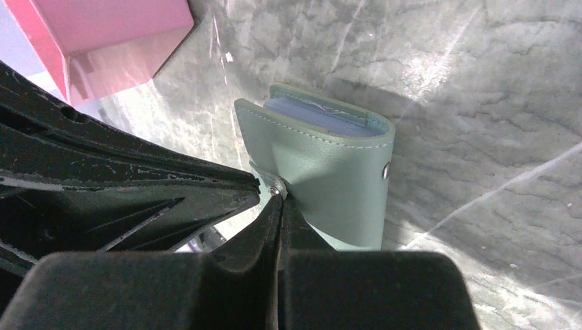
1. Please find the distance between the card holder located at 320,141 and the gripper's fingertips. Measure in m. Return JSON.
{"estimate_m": 0.049}
